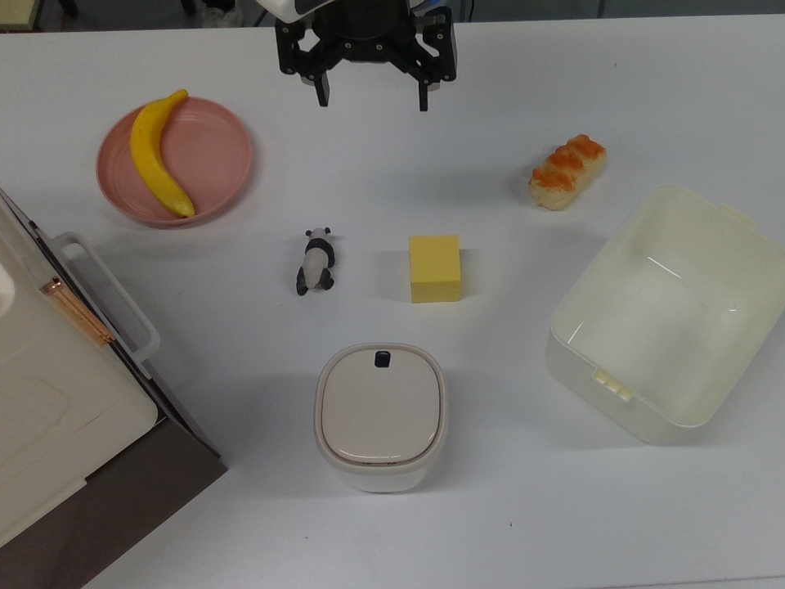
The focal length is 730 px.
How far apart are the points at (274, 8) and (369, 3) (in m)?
0.080
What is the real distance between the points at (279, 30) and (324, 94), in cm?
8.4
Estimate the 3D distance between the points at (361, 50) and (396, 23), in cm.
5.4
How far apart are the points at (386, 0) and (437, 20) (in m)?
0.062
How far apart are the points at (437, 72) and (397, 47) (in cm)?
4.6
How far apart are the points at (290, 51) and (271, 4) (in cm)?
13.5
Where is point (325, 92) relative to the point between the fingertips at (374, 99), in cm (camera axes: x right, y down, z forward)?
-4.3, -0.4, -1.0
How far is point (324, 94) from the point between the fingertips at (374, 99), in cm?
4.7
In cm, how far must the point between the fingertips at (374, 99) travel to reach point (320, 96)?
4.9
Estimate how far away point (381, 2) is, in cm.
53.6
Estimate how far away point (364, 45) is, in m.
0.603
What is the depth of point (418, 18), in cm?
59.2
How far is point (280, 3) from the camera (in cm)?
47.8
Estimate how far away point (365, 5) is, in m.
0.532
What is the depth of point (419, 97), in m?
0.659
